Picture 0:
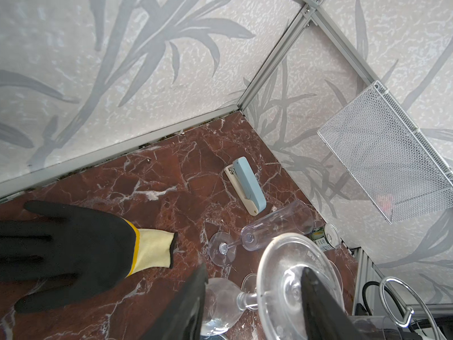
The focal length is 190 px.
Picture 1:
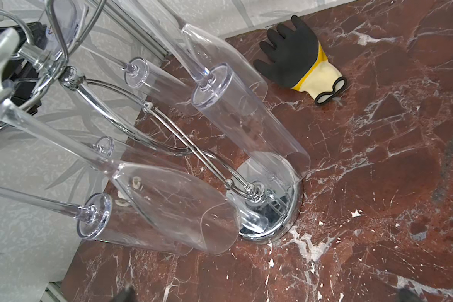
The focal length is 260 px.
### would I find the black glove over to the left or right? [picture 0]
left

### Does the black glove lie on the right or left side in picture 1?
right

